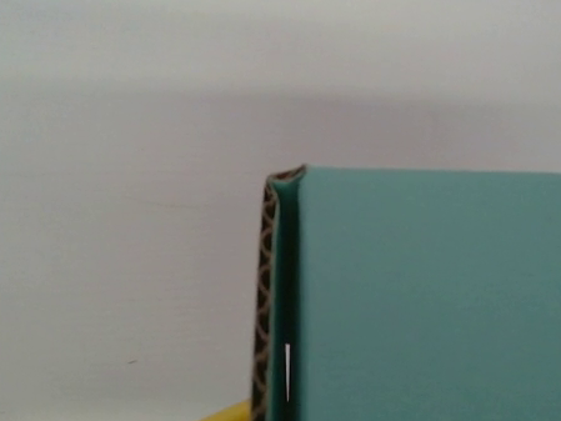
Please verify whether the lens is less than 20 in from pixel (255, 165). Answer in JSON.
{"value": true}
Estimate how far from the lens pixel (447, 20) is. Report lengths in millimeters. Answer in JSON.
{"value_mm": 343}
